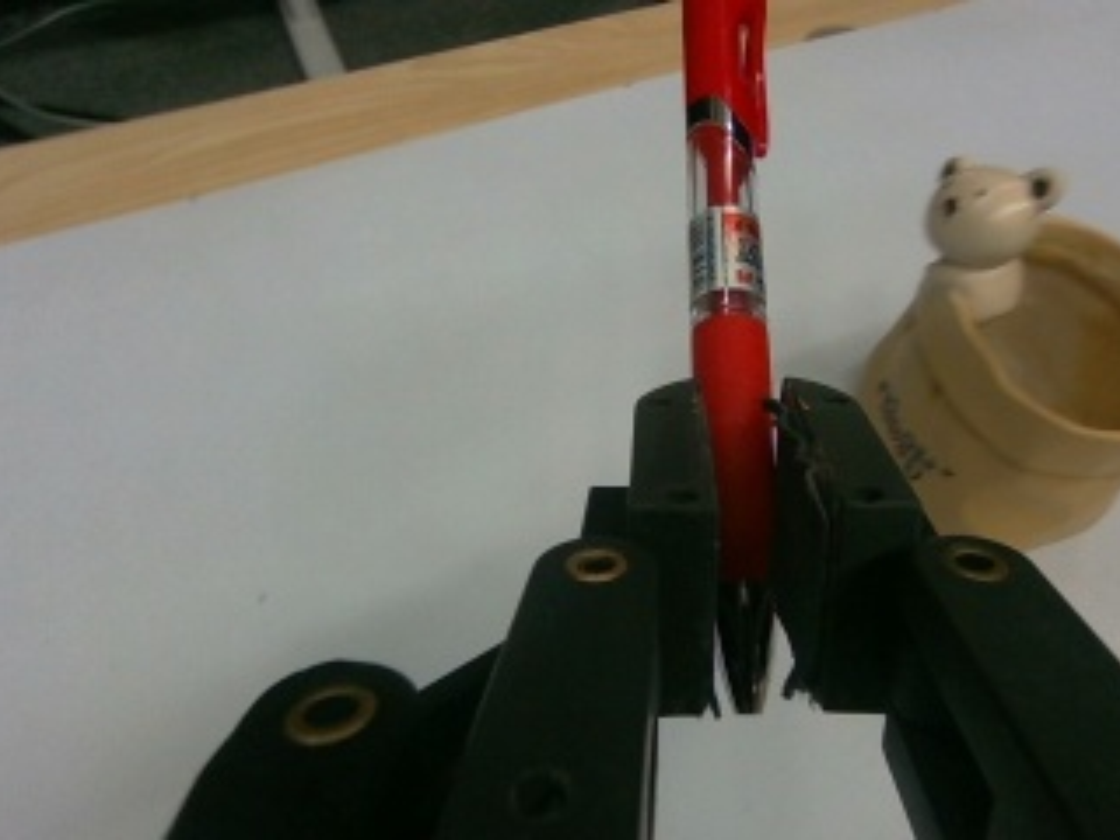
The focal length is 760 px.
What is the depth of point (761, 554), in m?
0.099
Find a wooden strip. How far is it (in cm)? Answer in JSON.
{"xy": [36, 187], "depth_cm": 33.5}
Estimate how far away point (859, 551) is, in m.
0.078
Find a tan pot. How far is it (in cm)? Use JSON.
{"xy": [1030, 404], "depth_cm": 17.8}
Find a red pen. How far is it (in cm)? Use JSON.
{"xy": [733, 383], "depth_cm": 10.9}
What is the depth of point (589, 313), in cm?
28.5
